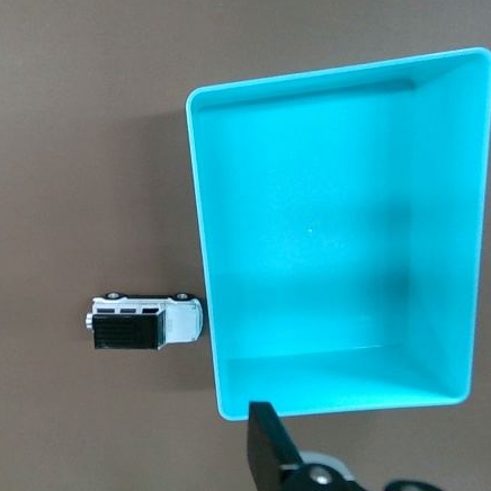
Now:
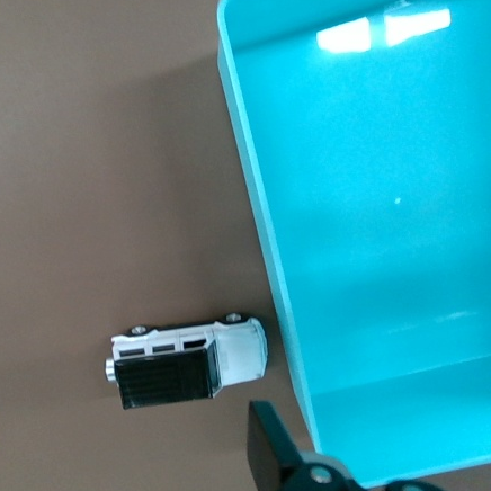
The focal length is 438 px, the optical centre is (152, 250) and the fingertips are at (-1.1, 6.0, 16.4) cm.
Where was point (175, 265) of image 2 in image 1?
[145, 253]
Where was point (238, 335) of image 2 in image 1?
[182, 309]
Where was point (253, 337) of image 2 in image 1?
[193, 312]
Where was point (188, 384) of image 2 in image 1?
[142, 338]
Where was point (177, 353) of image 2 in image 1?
[137, 315]
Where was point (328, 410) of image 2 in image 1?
[237, 370]
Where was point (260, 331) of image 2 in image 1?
[199, 308]
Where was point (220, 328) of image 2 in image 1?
[170, 302]
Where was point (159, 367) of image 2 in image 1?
[123, 323]
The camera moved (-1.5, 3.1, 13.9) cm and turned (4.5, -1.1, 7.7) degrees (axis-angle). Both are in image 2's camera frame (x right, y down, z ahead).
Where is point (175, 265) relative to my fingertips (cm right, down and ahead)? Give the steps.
In image 1: (145, 253)
Lens distortion: small
Without the rotation = (145, 253) rotated by (-4.5, 1.1, -7.7) degrees = (156, 288)
Shift in y = 288 − 265 = 23 px
Pixels from centre = 288 − 250 = 38 px
Depth = (focal length × move down − pixels from centre × move ahead) / shift = (438 × 3.1 − 38 × 13.9) / 23 = (1357.8 − 528.2) / 23 = 829.6 / 23 = 36.1 cm
Right of the camera = (x − centre x) × depth / focal length = (175 − 152) × 36.1 / 438 = 1.9 cm
Down from the camera = (y − centre y) × depth / focal length = (265 − 250) × 36.1 / 438 = 1.2 cm
From the fingertips = (right, down, depth) − fingertips = (1.9, 1.2, 36.1) − (-1.1, 6.0, 16.4) = (3.0, -4.8, 19.7) cm
Between the fingers? no
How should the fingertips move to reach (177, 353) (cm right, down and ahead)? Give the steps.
In image 1: (137, 315)
Lens distortion: small, but the shift is too small to rely on once the turn is undone
Depth by eye ≈ 32.7 cm
Right of the camera = (x − centre x) × depth / focal length = (177 − 152) × 32.7 / 438 = 1.9 cm
Down from the camera = (y − centre y) × depth / focal length = (353 − 250) × 32.7 / 438 = 7.7 cm
From the fingertips = (right, down, depth) − fingertips = (1.9, 7.7, 32.7) − (-1.1, 6.0, 16.4) = (3.0, 1.7, 16.3) cm
Between the fingers? no
